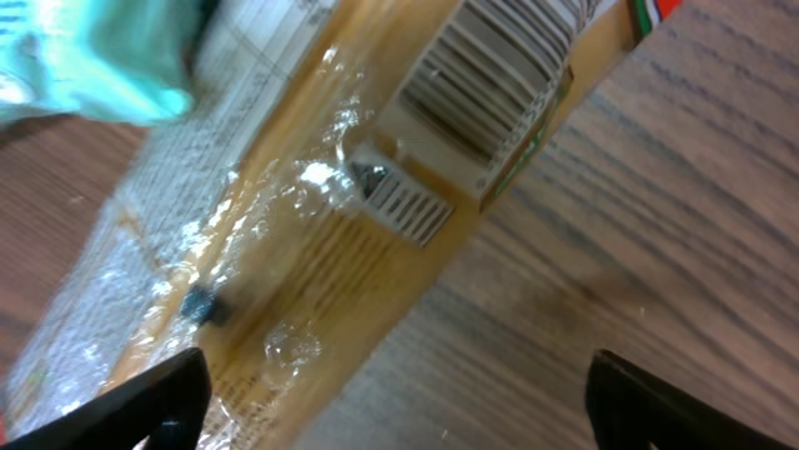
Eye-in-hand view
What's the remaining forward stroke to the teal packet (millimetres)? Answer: about 8 mm
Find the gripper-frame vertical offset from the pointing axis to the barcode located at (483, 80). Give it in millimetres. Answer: 65 mm up
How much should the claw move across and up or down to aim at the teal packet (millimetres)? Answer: 56 mm left; 69 mm up
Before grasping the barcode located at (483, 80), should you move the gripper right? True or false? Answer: true
